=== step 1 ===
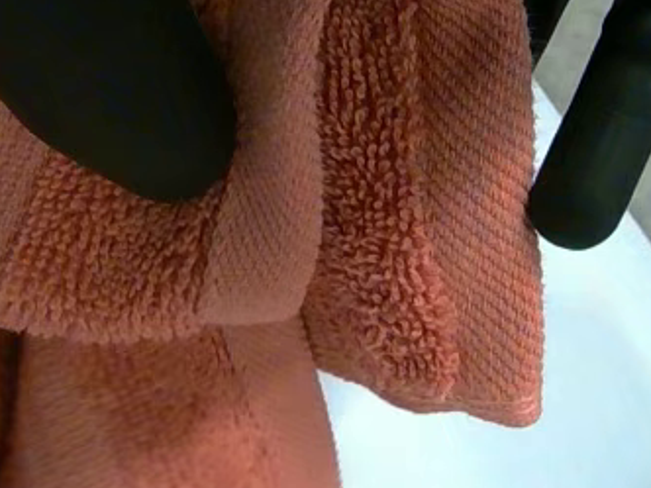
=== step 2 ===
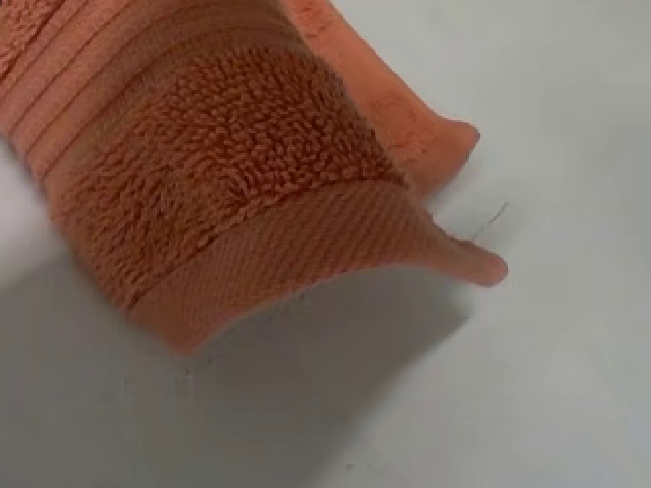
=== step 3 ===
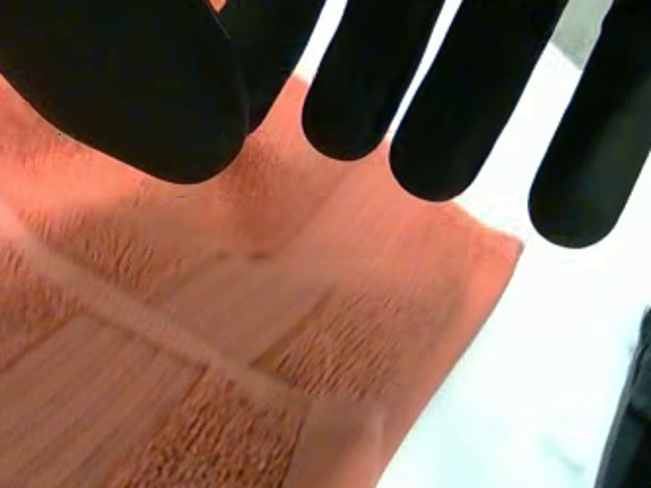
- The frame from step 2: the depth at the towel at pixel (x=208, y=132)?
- 14.6 cm
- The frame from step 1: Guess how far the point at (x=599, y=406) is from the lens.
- 39.1 cm
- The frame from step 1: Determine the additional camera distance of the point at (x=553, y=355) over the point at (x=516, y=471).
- 7.7 cm
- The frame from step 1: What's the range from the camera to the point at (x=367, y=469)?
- 25.4 cm
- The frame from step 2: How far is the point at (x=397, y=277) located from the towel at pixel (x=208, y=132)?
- 9.9 cm
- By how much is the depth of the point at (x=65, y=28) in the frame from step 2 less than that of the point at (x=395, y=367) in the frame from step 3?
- 7.7 cm
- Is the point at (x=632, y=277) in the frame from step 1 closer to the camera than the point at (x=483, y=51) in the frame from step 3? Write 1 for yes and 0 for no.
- 0
